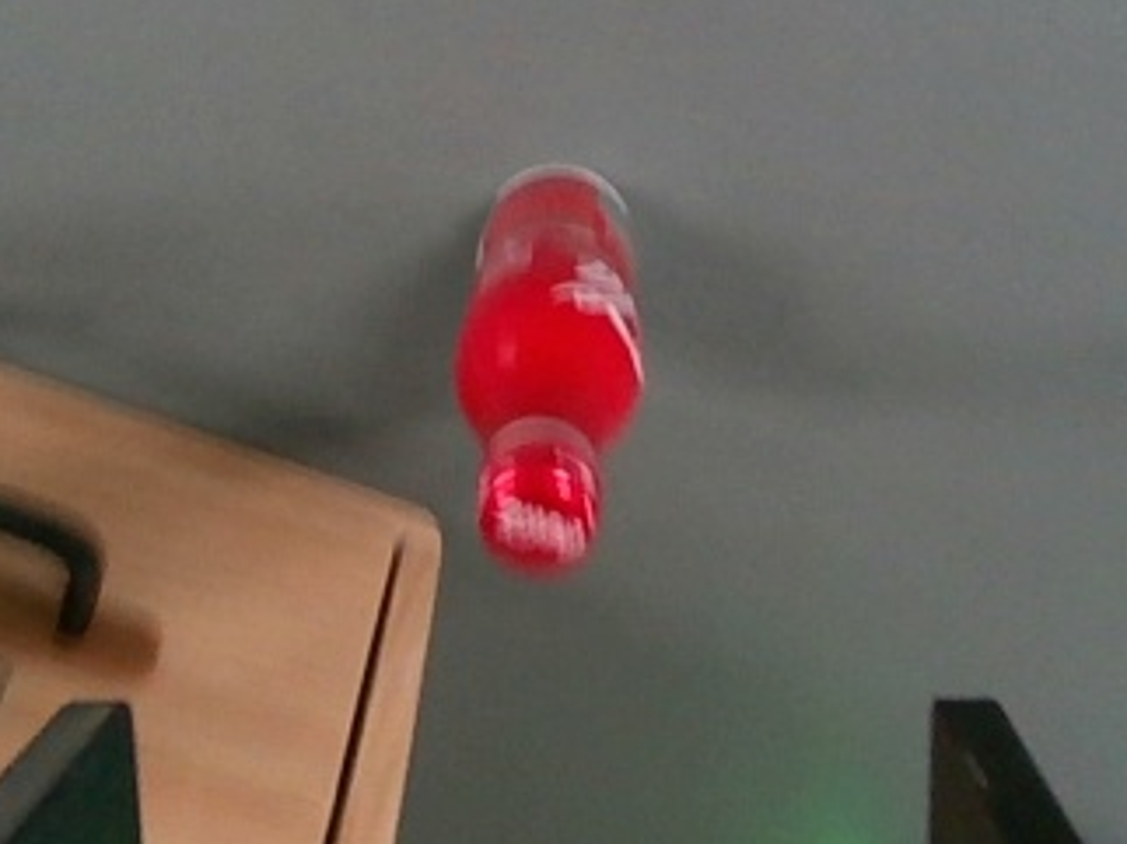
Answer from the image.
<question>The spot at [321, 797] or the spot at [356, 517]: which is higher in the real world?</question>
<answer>the spot at [321, 797]</answer>
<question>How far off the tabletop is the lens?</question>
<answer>431mm</answer>
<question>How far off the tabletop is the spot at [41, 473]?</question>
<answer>49mm</answer>
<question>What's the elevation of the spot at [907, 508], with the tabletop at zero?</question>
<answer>0mm</answer>
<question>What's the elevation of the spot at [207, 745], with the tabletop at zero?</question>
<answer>142mm</answer>
